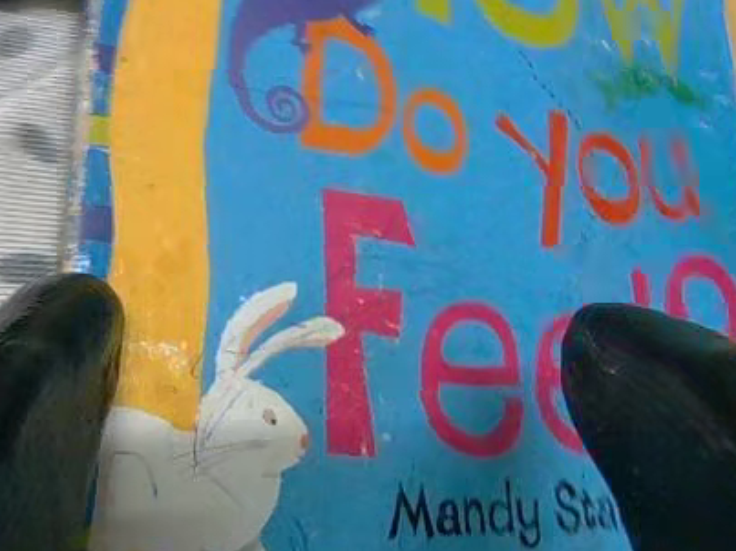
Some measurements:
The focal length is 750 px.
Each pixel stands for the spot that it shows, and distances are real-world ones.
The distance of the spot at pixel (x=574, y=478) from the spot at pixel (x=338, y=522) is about 1.8 inches.
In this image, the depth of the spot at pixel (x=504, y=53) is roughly 5.9 inches.
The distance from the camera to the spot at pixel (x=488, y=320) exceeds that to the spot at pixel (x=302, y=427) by 0.9 inches.
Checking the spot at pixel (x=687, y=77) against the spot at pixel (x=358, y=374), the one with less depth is the spot at pixel (x=358, y=374).
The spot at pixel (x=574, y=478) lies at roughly 5.2 inches from the camera.
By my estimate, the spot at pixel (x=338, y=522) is 4.3 inches from the camera.
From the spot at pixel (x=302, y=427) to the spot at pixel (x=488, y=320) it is 1.6 inches.
